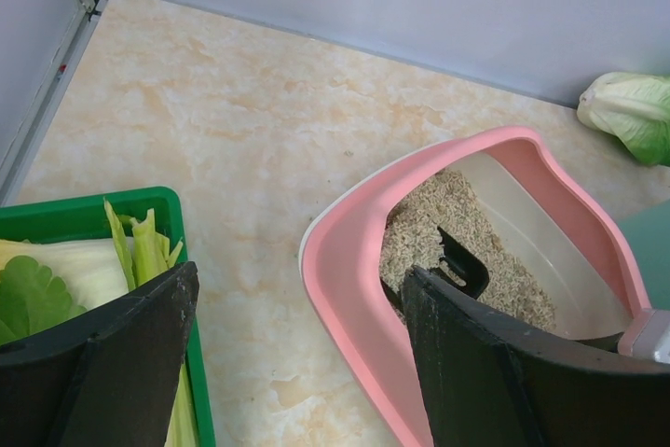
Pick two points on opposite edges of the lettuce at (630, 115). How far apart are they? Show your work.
Actual size ≈ 10.5 cm
Edges: (629, 152), (632, 72)
Apparent size = √((632 - 629)² + (152 - 72)²) = 80 px
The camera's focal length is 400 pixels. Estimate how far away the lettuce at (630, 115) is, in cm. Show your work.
Distance from the camera = focal length × actual size / apparent size = 400 × 10.5 / 80 = 52.5 cm
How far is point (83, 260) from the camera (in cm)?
33.9
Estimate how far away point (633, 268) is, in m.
0.361
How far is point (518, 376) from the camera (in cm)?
7.1
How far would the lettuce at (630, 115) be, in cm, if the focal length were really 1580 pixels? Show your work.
Distance from the camera = focal length × actual size / apparent size = 1580 × 10.5 / 80 = 207.4 cm
